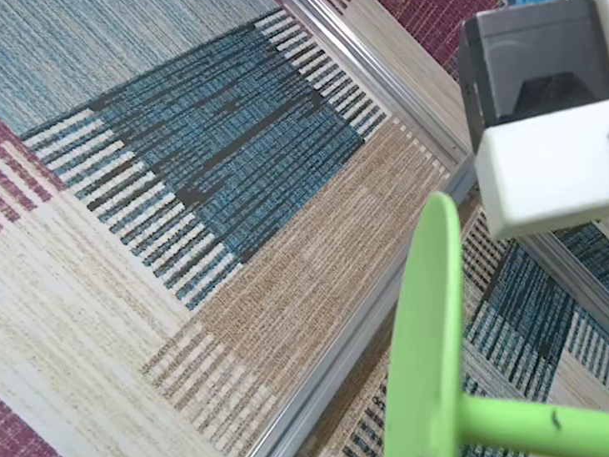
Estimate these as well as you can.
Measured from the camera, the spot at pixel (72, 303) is 54.0 centimeters away.
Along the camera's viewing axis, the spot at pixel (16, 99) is 59.4 centimeters out.
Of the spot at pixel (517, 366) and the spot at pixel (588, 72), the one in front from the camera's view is the spot at pixel (588, 72).
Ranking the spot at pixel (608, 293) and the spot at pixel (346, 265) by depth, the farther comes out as the spot at pixel (608, 293).
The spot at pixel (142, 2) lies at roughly 70.7 centimeters from the camera.
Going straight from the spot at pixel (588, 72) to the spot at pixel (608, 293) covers 81.7 centimeters.
